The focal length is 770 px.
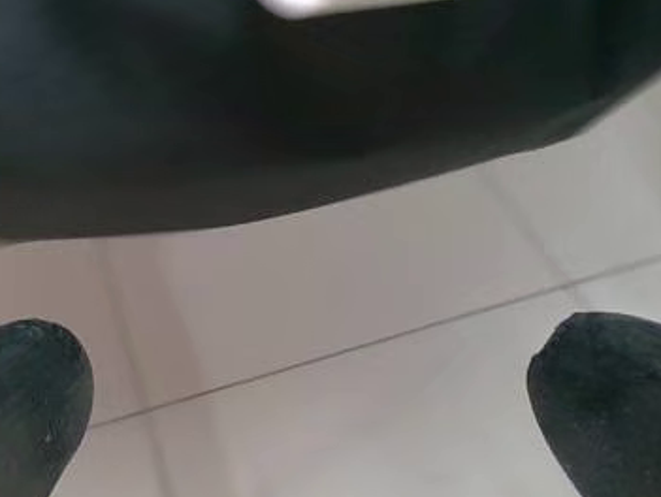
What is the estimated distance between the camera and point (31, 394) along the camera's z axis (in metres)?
0.079

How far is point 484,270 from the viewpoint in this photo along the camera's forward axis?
87.7cm

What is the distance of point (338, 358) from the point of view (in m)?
0.849

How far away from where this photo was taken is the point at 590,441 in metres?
0.091

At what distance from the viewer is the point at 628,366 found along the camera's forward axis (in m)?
0.084

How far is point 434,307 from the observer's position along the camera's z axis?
33.48 inches

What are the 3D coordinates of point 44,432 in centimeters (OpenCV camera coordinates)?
(-3.2, 2.1, 8.3)

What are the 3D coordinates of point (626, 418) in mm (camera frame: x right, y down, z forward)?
(31, 18, 83)

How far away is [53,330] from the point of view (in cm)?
9.5

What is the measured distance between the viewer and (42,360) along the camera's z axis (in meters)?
0.084

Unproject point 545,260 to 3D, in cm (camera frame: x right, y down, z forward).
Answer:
(23.7, 1.5, 88.5)

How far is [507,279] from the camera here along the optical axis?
871 mm
